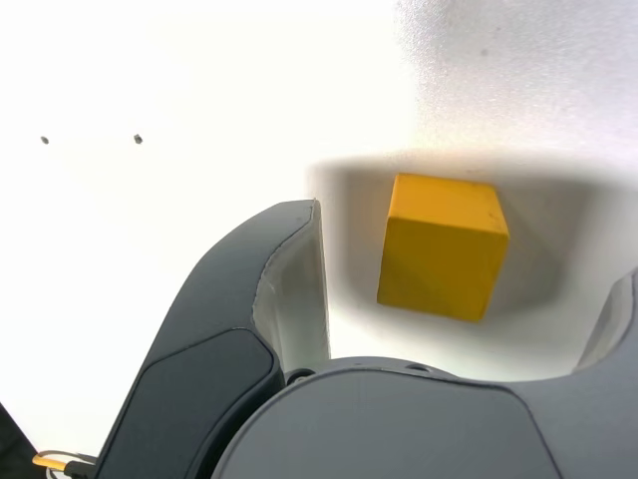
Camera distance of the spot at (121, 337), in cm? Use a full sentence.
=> The spot at (121, 337) lies at roughly 28.0 cm from the camera.
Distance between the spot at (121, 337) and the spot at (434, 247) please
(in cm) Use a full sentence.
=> The 3D distance between the spot at (121, 337) and the spot at (434, 247) comes to 24.2 cm.
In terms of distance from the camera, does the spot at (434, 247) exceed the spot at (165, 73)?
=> no
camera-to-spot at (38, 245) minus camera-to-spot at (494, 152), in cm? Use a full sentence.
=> The spot at (38, 245) sits deeper in the scene than the spot at (494, 152), by 10.0 cm.
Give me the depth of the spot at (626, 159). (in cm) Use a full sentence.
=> Along the camera's viewing axis, the spot at (626, 159) is 14.0 cm out.
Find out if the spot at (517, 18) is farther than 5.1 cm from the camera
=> yes
